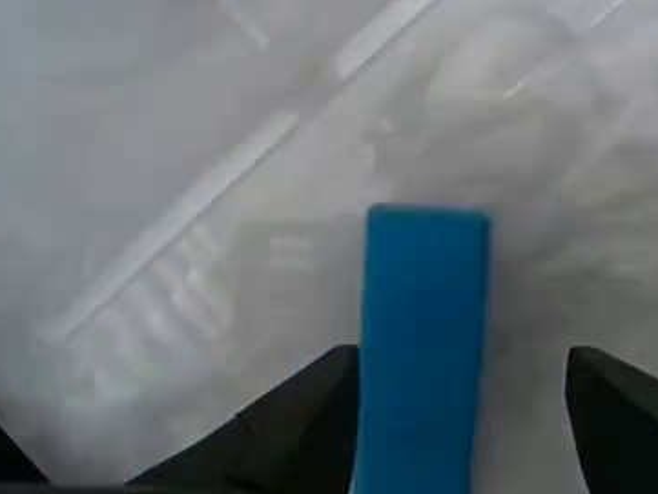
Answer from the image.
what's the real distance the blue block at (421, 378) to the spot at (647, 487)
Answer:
Approx. 4.7 centimetres.
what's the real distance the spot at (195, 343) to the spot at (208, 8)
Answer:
Approx. 7.4 centimetres.
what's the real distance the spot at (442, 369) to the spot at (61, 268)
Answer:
Approx. 9.2 centimetres.
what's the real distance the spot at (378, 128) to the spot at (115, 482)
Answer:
Approx. 10.8 centimetres.
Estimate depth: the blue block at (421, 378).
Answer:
Approx. 11.0 centimetres.
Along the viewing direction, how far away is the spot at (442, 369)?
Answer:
Approx. 11.0 centimetres.
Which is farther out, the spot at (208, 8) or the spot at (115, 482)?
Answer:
The spot at (115, 482).
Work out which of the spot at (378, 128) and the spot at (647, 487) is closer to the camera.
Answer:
The spot at (647, 487).
